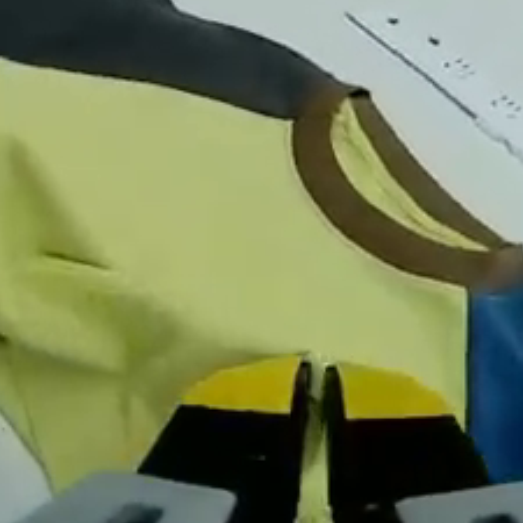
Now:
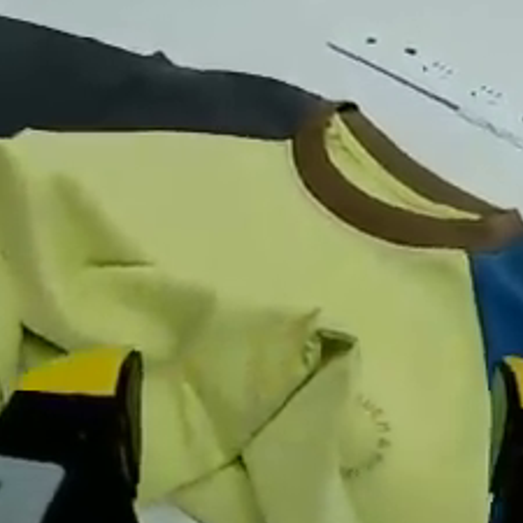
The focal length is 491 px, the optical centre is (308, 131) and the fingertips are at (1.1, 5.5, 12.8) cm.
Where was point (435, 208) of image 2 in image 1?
[440, 231]
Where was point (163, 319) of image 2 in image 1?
[118, 326]
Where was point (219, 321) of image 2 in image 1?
[182, 337]
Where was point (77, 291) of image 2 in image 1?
[19, 281]
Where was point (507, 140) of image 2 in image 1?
[521, 161]
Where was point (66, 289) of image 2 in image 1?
[6, 276]
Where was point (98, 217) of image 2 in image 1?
[53, 197]
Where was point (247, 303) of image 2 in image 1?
[216, 317]
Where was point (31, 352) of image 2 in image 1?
out of view
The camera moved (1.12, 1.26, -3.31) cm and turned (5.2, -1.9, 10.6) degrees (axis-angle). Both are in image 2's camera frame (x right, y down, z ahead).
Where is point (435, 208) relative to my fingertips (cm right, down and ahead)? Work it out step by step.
Match in image 1: (440, 231)
Lens distortion: small
Without the rotation = (440, 231) rotated by (-5.2, 1.9, -10.6) degrees = (481, 251)
Disparity in x = 481 - 435 = 46 px
Pixels from centre = 481 - 308 = 173 px
Depth = (focal length · move right - pixels from centre · move ahead) / disparity = (491 · 1.12 - 173 · (-3.31)) / 46 = (549.92 - (-572.63)) / 46 = 1122.55 / 46 = 24.4 cm
Right of the camera ≈ 6.5 cm
Down from the camera ≈ 3.9 cm
Offset = (right, down, depth) - fingertips = (6.5, 3.9, 24.4) - (1.1, 5.5, 12.8) = (5.4, -1.6, 11.6) cm
If I closed now, would that point be between the fingertips? no
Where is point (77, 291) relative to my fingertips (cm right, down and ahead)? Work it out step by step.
Match in image 1: (19, 281)
Lens distortion: too large to triangulate
Depth by eye ≈ 15.1 cm
Right of the camera ≈ -8.0 cm
Down from the camera ≈ 5.6 cm
Offset = (right, down, depth) - fingertips = (-8.0, 5.6, 15.1) - (1.1, 5.5, 12.8) = (-9.1, 0.1, 2.3) cm
If I closed now, would that point be between the fingertips? no
